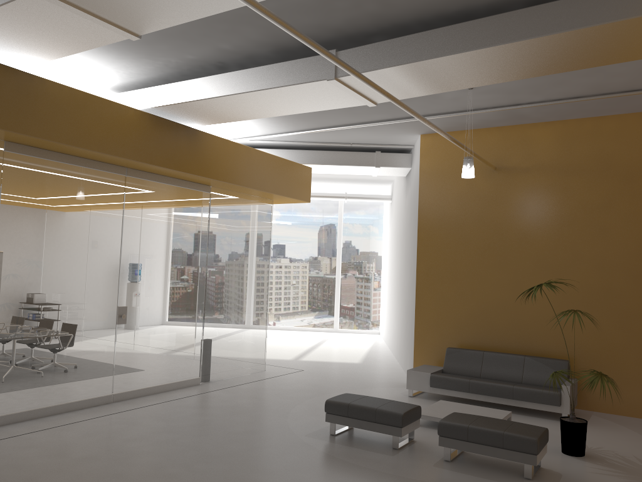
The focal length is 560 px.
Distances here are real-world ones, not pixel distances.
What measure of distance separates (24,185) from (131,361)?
286 centimetres

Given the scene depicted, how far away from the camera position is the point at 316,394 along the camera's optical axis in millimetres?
8751

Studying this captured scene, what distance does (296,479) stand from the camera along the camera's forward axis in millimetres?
5122

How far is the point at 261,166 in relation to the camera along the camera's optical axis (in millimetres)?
9686

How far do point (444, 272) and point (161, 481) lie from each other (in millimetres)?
6177

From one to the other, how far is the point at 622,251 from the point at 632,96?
7.39 ft

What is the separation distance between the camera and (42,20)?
509 cm

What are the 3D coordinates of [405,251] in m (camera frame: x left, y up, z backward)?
(-1.79, -0.23, -11.82)

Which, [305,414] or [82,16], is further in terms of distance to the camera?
[305,414]

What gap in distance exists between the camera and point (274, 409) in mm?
7692

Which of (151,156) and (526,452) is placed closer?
(526,452)

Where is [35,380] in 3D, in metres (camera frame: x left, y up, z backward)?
(3.47, -1.70, -6.76)

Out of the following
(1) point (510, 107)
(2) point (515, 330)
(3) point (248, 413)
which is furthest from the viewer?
(2) point (515, 330)

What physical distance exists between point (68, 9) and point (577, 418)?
6.70 meters

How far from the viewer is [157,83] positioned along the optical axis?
790 centimetres

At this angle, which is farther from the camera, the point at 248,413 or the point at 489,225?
the point at 489,225

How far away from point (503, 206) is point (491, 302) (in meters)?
1.61

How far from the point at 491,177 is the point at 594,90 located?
2290mm

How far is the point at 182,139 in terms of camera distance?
26.6 feet

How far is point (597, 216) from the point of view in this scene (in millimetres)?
8522

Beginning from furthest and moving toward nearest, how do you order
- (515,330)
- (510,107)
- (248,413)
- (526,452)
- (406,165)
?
(406,165) > (515,330) > (510,107) > (248,413) > (526,452)

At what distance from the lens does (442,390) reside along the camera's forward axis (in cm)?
854

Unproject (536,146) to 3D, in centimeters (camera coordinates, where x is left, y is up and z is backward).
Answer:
(-352, 154, -906)
